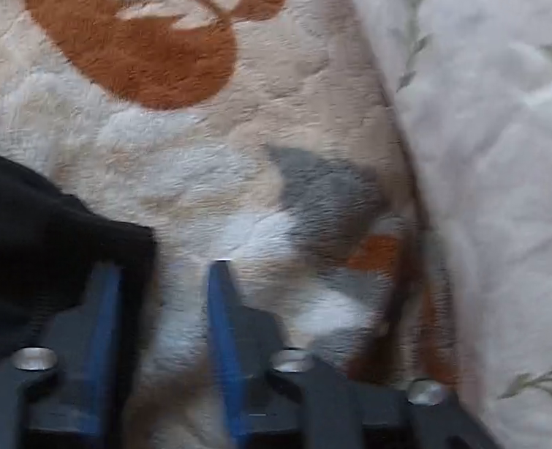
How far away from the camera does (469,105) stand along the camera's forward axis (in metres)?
0.08

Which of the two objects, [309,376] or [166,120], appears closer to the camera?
[309,376]

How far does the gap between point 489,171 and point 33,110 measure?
137 mm

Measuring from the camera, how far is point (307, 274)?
5.69 inches

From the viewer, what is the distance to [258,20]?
0.547ft

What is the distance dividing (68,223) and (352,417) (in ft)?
0.29

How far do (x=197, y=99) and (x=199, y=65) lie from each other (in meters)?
0.01

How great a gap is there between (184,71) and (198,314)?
8.5 cm

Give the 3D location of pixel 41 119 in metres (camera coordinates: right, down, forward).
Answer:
(-0.078, -0.035, 0.132)

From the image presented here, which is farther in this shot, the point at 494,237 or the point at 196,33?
the point at 196,33

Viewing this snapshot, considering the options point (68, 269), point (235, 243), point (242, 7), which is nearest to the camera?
point (68, 269)

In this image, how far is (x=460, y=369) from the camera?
0.14 metres

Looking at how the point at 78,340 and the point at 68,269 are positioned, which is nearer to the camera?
the point at 78,340

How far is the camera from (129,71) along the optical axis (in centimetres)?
14.6

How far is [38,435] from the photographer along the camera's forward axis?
0.06 m

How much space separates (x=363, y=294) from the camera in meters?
0.15

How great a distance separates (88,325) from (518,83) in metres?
0.10

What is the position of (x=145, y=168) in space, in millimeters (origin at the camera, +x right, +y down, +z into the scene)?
(-41, -18, 139)

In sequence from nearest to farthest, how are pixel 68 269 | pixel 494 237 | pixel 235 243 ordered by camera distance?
pixel 494 237, pixel 68 269, pixel 235 243

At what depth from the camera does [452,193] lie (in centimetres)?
8.9

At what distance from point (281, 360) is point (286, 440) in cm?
1.7

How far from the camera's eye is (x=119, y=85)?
0.471 ft

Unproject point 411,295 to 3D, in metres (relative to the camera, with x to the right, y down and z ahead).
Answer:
(0.049, 0.025, 0.153)
